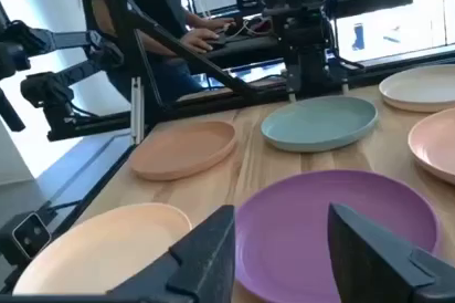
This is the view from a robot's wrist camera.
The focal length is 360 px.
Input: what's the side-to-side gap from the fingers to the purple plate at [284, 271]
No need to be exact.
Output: right 1in
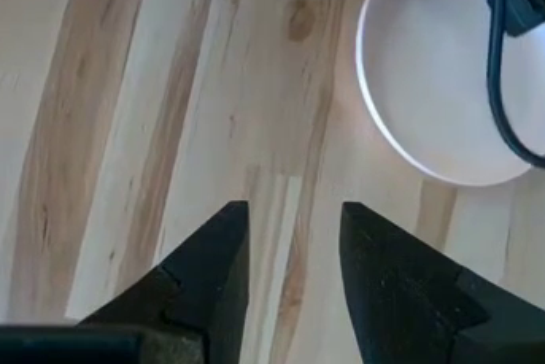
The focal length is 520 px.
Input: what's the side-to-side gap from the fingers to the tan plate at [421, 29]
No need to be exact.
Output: right 5in
